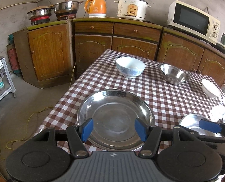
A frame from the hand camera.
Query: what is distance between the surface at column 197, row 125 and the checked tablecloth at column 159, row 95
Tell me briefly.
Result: Around 0.197 m.
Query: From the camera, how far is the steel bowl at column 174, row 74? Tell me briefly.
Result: About 0.525 m.
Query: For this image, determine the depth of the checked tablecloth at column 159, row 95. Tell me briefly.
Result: Looks like 0.411 m.
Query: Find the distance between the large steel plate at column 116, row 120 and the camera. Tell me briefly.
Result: About 0.306 m from the camera.
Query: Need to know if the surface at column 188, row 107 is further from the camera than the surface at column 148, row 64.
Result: no
